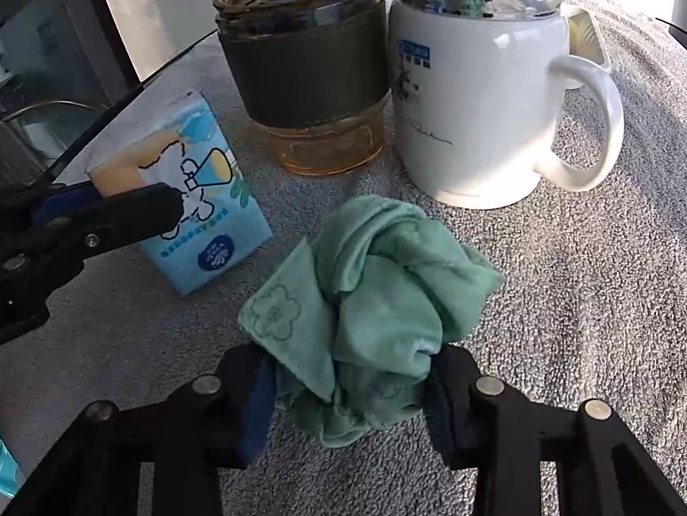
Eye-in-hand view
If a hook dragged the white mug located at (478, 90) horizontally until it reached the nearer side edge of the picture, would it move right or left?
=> Right.
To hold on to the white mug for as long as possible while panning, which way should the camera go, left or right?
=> Right.
